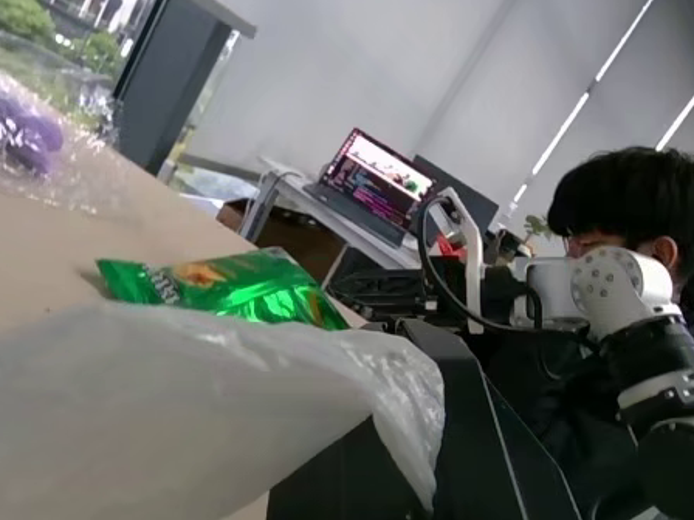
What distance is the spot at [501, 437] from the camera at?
The depth is 2.5 in.
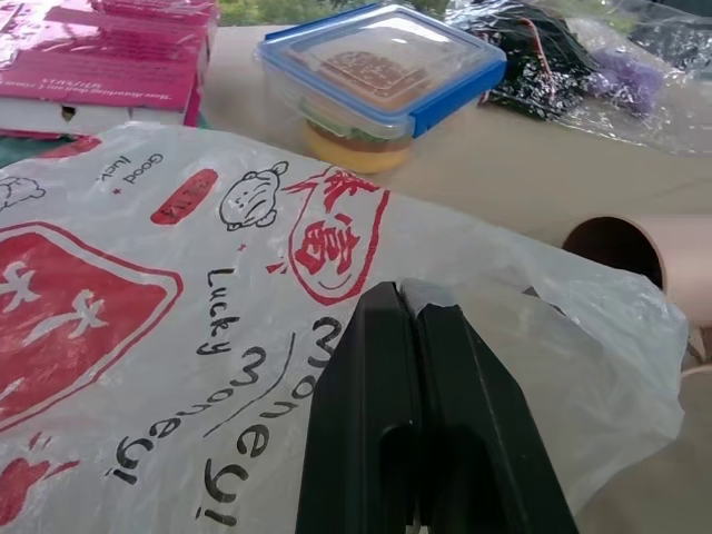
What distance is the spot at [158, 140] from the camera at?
The depth is 7.7 in.
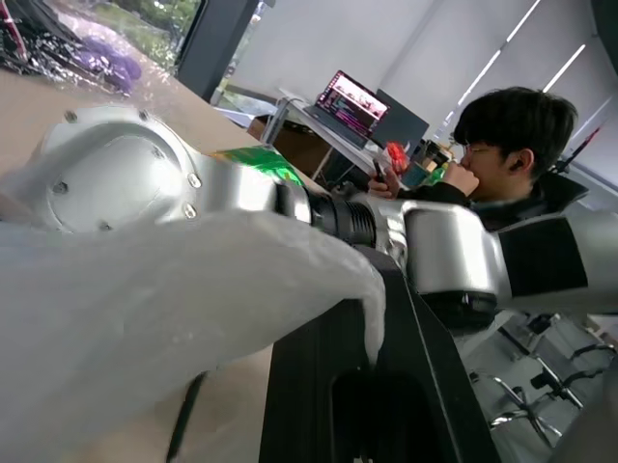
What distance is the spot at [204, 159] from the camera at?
The depth is 7.2 in.
